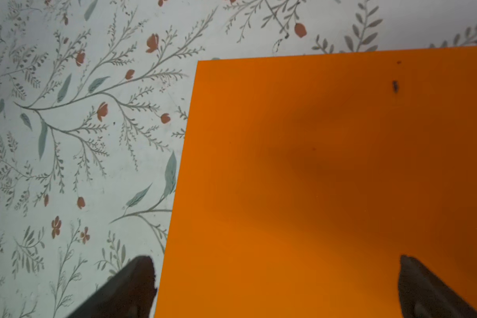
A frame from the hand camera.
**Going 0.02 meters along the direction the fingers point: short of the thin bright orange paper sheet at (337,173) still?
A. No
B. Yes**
B.

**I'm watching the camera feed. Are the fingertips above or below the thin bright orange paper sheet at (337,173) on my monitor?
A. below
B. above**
A.

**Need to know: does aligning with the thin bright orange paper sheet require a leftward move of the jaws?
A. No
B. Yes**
A.

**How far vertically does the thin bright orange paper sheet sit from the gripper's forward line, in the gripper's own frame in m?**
0.006 meters up

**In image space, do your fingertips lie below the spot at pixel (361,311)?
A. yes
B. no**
B.

